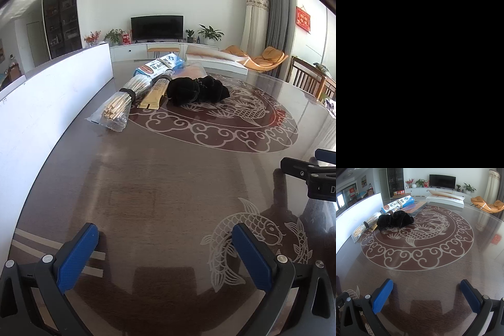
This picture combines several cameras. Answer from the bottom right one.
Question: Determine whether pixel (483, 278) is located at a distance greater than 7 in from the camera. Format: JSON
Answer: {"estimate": false}

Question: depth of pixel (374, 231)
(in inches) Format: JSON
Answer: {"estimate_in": 8.3}

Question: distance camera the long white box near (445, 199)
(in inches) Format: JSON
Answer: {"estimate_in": 13.0}

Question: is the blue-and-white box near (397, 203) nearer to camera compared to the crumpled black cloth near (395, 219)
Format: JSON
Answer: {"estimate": false}

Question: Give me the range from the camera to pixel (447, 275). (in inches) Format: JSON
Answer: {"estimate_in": 4.5}

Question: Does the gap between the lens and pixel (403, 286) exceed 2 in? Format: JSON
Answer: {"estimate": true}

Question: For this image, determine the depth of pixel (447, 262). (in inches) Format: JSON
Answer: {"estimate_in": 5.1}

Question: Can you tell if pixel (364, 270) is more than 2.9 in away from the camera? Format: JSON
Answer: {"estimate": true}

